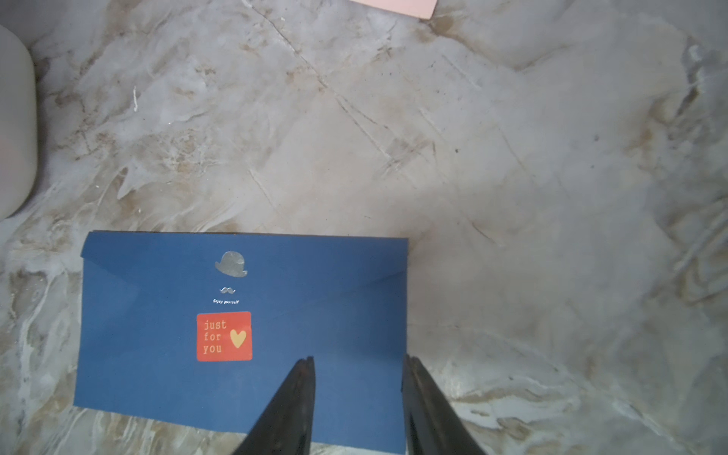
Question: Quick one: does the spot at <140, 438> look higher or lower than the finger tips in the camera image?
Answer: In the camera image, the spot at <140, 438> appears lower than the finger tips.

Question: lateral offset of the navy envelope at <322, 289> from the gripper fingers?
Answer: 2.3 centimeters left, roughly.

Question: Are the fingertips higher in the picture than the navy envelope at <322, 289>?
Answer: No.

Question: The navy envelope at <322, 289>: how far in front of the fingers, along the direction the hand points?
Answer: The navy envelope at <322, 289>: 5.6 centimeters.

